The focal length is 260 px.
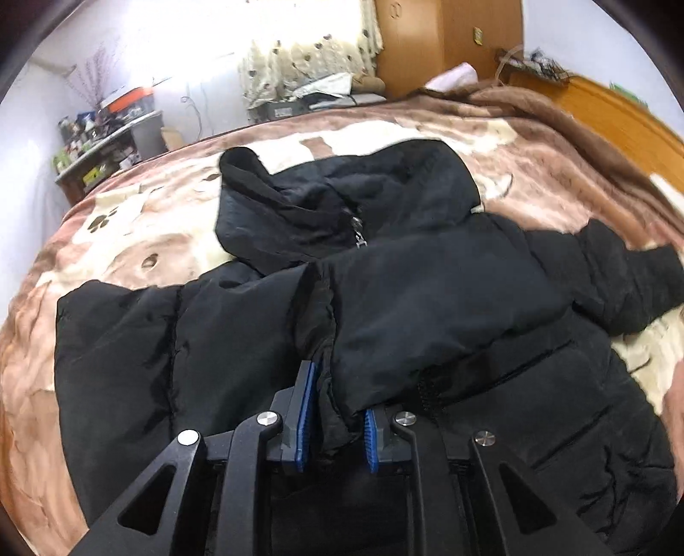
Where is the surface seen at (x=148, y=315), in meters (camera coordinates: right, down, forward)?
(-0.121, 0.011, 0.137)

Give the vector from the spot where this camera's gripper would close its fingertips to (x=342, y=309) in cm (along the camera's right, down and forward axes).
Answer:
(0.3, -2.9, 0.8)

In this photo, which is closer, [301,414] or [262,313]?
[301,414]

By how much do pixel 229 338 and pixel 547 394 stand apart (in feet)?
0.778

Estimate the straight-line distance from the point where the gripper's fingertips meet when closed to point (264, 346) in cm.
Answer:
4.0

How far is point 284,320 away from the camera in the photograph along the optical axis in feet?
0.457

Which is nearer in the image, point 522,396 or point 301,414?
point 301,414

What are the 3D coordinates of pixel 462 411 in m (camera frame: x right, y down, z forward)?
(0.091, 0.082, 0.163)

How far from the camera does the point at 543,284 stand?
0.194 metres

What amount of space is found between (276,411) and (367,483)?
3.86 inches

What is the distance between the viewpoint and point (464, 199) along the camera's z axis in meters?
0.265

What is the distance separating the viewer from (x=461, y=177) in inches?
10.65

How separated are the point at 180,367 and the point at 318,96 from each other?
5.246 ft

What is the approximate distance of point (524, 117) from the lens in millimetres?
469

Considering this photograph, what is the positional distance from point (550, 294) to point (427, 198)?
0.164 metres

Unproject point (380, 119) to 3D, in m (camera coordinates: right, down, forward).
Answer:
(0.134, -0.565, 0.686)

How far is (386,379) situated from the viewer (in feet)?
0.311

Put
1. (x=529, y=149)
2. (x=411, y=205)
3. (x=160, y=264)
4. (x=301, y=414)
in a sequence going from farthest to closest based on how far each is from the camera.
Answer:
(x=529, y=149) → (x=160, y=264) → (x=411, y=205) → (x=301, y=414)

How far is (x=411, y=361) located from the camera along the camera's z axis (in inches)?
3.99

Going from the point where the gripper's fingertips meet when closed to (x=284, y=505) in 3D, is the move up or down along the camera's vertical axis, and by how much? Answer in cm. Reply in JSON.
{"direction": "down", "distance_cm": 9.1}

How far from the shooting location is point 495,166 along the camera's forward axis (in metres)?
0.461

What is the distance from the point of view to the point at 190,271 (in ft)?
1.008

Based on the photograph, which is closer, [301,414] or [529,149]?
[301,414]

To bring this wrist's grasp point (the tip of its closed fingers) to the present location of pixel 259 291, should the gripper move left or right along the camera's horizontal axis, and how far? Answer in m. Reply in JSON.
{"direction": "left", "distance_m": 0.046}

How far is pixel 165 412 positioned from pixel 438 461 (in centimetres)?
14.7

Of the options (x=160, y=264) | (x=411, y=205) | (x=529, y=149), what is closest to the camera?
(x=411, y=205)

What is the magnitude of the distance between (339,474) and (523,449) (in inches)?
5.26
